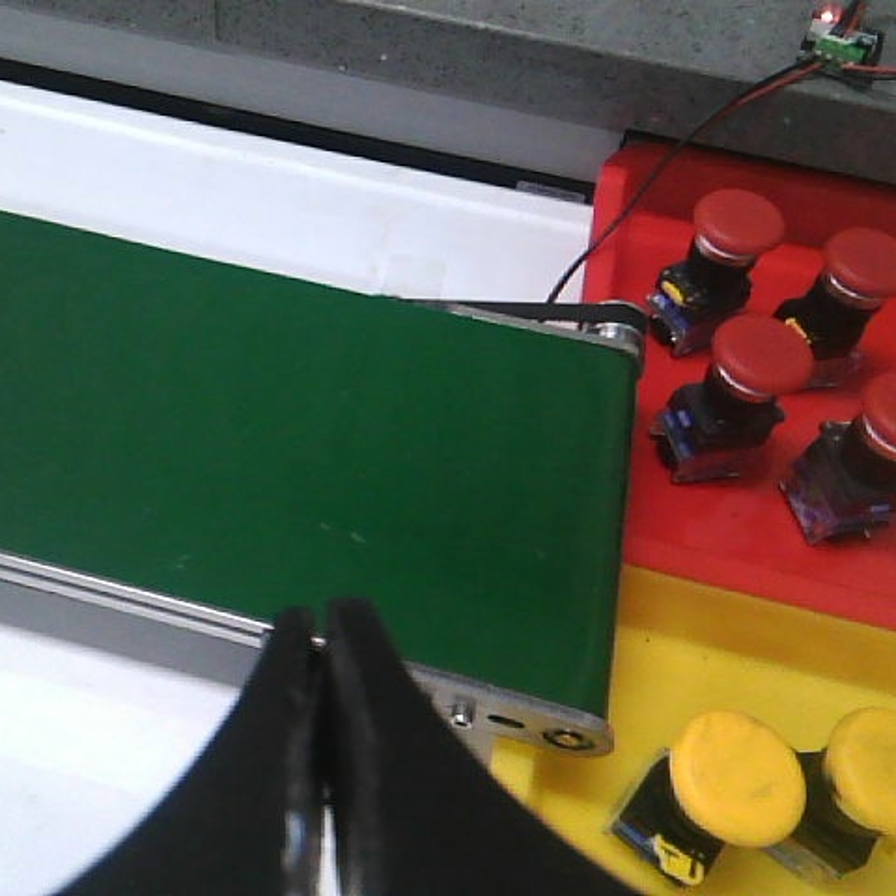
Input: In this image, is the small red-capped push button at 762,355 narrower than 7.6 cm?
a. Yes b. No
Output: a
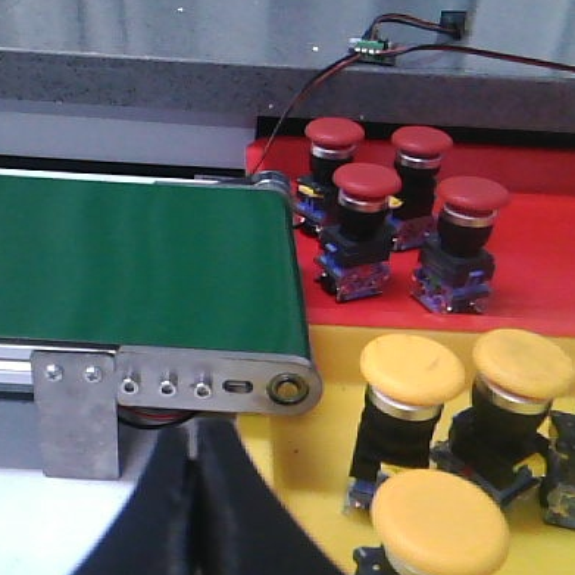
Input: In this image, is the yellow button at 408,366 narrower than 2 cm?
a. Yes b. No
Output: b
